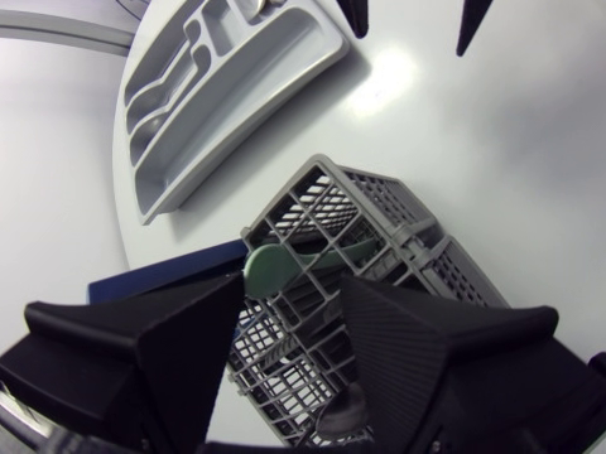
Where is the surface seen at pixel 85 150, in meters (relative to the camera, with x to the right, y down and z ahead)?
(-0.590, -0.196, 0.591)

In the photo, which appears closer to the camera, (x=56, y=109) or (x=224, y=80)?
(x=224, y=80)

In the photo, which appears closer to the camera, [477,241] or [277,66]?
[477,241]

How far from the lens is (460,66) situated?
0.17 m

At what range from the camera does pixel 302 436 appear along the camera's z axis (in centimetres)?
14.1

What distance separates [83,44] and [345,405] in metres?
0.87

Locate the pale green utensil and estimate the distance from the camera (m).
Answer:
(272, 267), 0.124 m

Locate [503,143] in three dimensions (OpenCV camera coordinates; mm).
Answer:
(148, -58, 167)

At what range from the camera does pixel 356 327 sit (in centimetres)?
8.7

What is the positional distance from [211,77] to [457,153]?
259mm

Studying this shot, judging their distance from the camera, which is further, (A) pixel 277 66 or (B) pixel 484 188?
(A) pixel 277 66

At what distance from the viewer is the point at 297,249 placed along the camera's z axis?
14.6 centimetres

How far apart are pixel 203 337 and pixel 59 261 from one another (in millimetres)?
631

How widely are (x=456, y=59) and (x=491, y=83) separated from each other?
0.04 m

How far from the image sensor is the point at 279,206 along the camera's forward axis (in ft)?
0.45

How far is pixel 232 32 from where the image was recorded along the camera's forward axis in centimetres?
29.5

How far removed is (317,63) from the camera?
0.21m

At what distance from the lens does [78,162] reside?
22.36 inches
